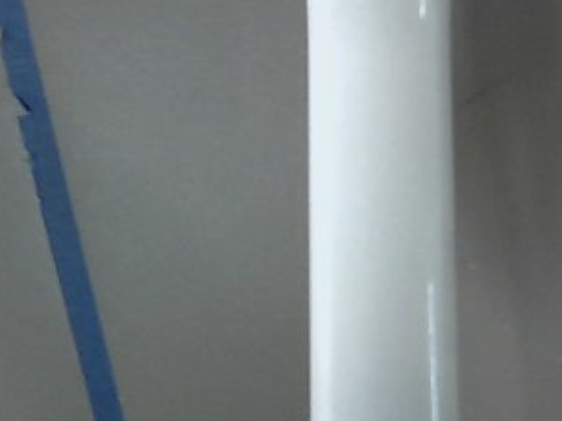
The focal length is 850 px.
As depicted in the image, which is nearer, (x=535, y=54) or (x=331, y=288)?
(x=331, y=288)

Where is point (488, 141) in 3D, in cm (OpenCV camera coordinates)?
(6.0, -2.0, 24.3)

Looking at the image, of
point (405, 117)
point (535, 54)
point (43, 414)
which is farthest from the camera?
point (43, 414)

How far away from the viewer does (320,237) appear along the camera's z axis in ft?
0.46

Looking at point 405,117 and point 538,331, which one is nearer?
point 405,117

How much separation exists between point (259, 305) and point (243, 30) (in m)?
0.08

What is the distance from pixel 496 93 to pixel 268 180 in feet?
0.23

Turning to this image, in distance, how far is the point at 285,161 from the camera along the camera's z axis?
25.1 centimetres

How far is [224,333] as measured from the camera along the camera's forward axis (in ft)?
0.88

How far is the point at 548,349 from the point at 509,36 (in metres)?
0.10

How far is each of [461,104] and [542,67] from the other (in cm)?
2.5

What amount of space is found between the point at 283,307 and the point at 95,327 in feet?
0.20

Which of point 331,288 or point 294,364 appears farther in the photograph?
point 294,364

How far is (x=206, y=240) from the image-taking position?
261 millimetres

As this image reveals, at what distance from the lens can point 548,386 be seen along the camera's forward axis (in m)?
0.26

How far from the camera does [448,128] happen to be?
0.14 meters

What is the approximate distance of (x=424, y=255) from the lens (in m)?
0.14

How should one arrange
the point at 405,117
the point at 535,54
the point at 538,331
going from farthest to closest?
the point at 538,331, the point at 535,54, the point at 405,117

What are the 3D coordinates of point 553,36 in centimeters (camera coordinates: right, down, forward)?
(7.6, -4.9, 23.3)

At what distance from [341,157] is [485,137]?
118 mm

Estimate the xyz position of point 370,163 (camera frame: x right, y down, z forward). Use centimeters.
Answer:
(1.4, -0.7, 13.5)

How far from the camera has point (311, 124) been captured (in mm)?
143

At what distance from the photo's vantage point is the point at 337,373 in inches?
5.36
